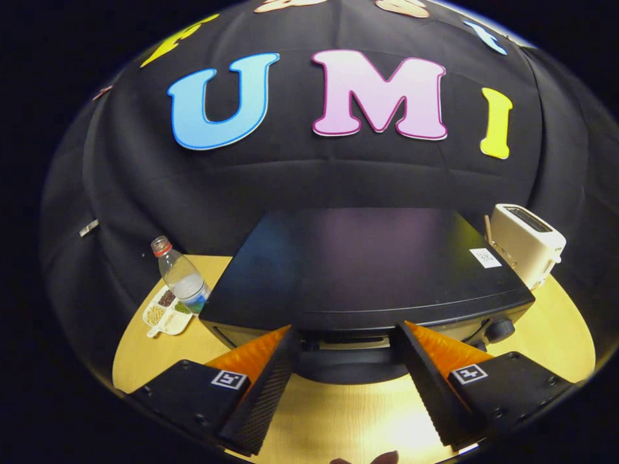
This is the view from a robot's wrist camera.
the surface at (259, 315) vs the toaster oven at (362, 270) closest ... The surface at (259, 315)
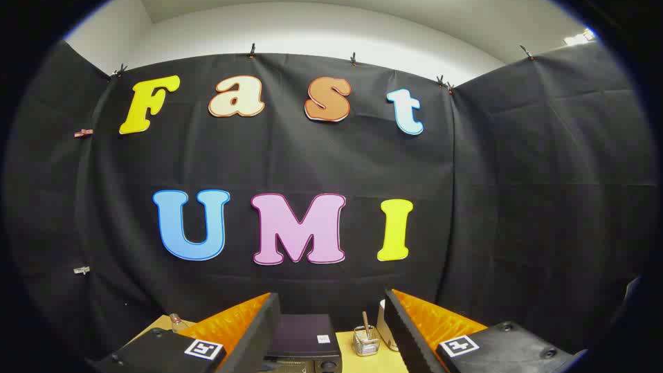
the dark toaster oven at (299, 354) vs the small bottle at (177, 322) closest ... The dark toaster oven
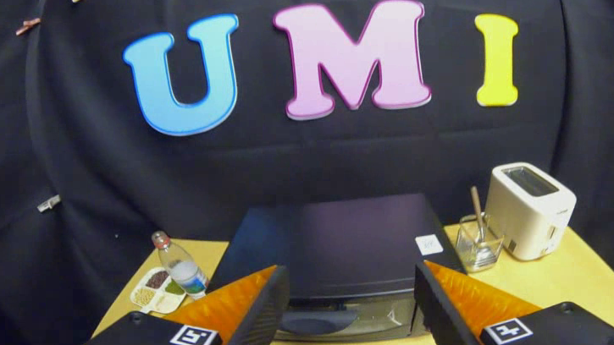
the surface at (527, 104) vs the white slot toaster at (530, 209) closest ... The white slot toaster at (530, 209)
